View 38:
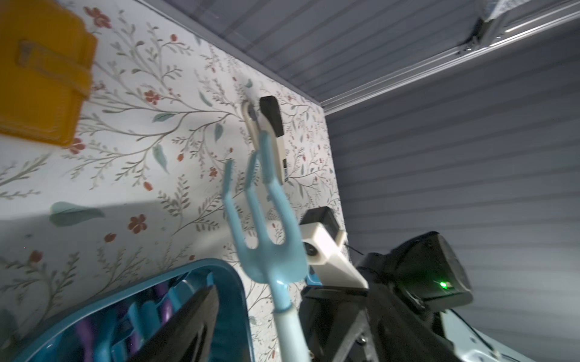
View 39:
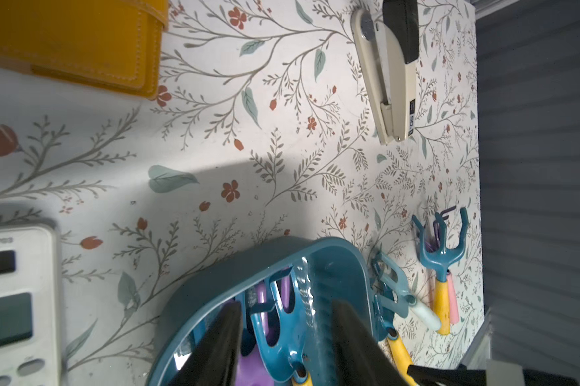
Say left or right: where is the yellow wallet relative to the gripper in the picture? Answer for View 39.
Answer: left
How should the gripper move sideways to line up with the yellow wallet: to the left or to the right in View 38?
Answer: left
